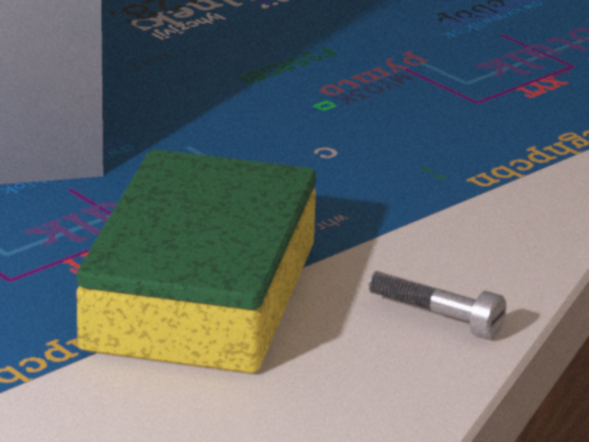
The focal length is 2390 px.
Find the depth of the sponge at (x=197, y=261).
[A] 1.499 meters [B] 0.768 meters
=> B
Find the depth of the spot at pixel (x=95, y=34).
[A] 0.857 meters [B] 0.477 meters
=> A
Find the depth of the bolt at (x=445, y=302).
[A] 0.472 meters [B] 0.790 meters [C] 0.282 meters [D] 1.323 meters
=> B
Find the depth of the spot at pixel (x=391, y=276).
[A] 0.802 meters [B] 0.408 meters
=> A
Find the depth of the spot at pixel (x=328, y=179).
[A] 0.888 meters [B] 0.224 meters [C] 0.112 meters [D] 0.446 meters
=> A
